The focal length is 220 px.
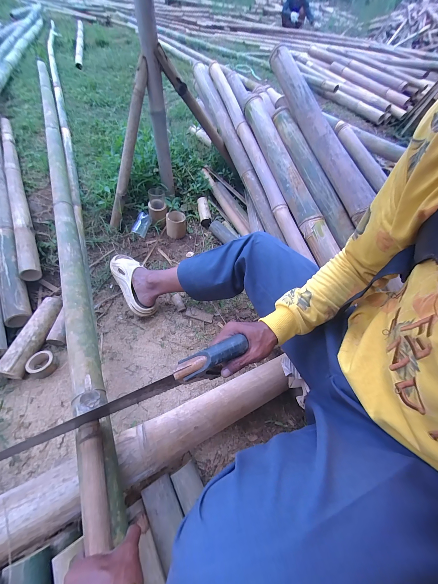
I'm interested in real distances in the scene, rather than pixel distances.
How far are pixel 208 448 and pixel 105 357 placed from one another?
0.374 m

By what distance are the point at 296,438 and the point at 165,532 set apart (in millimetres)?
352

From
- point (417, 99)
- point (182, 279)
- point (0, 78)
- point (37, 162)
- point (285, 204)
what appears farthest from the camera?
point (417, 99)

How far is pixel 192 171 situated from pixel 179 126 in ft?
1.634

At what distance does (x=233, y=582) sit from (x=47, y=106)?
5.970 feet

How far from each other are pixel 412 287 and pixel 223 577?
0.281 m

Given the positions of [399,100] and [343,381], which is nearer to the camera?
[343,381]

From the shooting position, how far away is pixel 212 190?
1.045m

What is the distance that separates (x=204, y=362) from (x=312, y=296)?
0.711 ft

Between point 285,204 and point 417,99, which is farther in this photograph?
point 417,99

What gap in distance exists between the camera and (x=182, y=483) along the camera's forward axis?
0.433m

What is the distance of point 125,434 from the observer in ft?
1.401

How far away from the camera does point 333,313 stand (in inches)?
15.16

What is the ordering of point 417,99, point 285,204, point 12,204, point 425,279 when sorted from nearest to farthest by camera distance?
1. point 425,279
2. point 285,204
3. point 12,204
4. point 417,99

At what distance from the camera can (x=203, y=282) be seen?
24.05 inches

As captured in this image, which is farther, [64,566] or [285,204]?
[285,204]

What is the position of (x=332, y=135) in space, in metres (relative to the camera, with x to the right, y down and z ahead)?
(0.379, -0.522, 0.716)

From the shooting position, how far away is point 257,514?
0.141 metres

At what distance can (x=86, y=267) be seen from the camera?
0.682 meters

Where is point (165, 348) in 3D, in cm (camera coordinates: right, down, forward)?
(-16.4, 17.4, 66.0)

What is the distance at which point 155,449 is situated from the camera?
41.3 cm

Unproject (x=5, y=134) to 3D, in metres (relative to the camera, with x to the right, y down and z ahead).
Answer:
(-1.077, -0.797, 1.086)

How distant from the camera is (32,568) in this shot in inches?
11.97
